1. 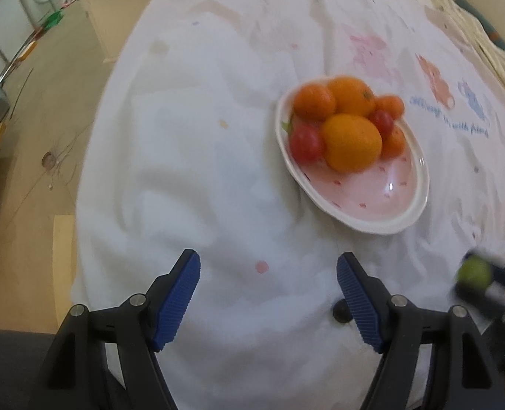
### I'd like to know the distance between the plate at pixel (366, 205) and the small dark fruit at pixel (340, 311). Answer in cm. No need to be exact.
11 cm

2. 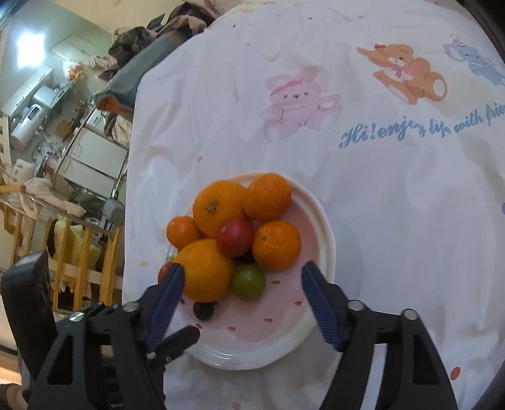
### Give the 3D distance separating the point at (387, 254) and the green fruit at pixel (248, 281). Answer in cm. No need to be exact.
12 cm

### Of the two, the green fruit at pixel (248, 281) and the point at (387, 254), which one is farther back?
the green fruit at pixel (248, 281)

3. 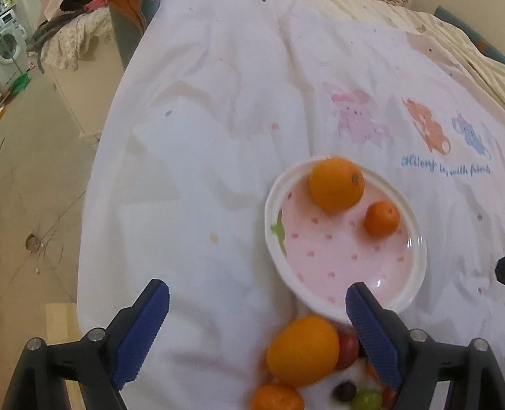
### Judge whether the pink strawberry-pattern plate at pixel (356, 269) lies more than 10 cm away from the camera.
yes

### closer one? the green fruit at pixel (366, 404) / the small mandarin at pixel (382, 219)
the green fruit

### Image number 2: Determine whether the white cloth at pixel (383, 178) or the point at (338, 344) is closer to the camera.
the point at (338, 344)

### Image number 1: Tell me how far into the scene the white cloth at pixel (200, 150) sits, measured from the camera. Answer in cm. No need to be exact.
18 cm

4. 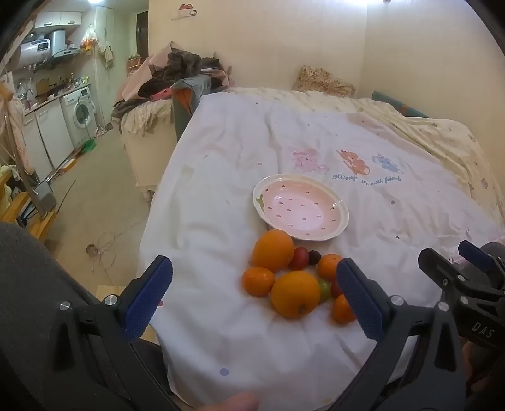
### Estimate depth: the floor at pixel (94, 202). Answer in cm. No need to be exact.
105 cm

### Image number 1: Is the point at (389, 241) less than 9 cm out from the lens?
no

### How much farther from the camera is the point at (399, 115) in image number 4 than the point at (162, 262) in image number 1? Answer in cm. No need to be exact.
77 cm

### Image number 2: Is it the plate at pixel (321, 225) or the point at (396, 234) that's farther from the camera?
the plate at pixel (321, 225)

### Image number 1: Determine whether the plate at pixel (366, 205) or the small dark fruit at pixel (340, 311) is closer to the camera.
the small dark fruit

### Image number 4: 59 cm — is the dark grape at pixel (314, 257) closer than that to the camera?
yes

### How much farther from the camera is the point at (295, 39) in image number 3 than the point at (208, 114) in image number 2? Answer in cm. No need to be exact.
10 cm

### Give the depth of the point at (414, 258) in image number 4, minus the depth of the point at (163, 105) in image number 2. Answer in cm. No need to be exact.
-10 cm

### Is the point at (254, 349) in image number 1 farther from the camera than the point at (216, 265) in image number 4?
no

